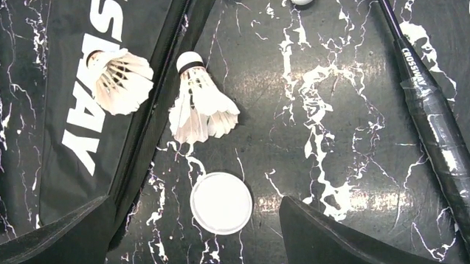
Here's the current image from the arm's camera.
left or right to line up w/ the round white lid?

right

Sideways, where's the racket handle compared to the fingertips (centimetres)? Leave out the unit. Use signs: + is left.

-19.3

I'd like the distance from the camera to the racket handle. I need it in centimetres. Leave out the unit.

24.4

